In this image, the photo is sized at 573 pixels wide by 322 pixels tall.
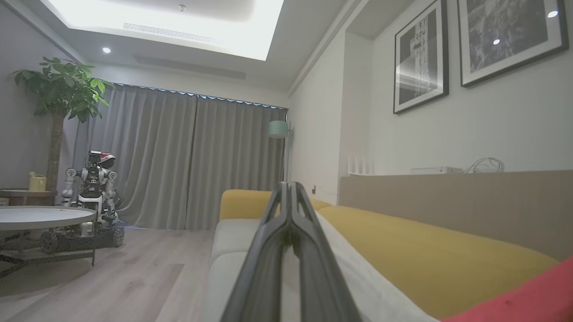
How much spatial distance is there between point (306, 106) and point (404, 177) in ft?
6.22

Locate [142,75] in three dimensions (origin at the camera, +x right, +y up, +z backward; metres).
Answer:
(-2.115, 1.259, -3.268)

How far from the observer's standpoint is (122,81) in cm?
319.8

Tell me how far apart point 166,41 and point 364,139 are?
2.39 m

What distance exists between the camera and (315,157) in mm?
2284

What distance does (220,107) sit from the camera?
353.4 cm

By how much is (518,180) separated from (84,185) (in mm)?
2976

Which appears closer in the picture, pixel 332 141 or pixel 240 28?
pixel 332 141

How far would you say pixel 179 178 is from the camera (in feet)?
10.81

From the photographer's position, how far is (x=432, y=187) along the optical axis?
93.2 centimetres

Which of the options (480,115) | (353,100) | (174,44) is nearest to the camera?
(480,115)

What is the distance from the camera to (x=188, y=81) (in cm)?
341.1

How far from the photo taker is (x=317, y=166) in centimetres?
220.6

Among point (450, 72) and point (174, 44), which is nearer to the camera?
point (450, 72)

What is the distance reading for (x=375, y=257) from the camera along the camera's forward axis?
2.590ft

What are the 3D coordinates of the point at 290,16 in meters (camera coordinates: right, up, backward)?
(0.041, 1.377, -2.141)

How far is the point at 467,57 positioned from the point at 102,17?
9.995 ft

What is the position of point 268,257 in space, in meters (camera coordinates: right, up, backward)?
(-0.005, -0.029, -0.065)

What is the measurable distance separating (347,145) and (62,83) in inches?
115.47

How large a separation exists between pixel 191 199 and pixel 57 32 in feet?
8.43

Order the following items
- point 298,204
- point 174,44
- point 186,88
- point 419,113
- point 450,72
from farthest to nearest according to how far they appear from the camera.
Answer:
point 186,88
point 174,44
point 419,113
point 450,72
point 298,204

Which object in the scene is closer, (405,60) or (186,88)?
(405,60)

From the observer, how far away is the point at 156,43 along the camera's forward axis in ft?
8.80
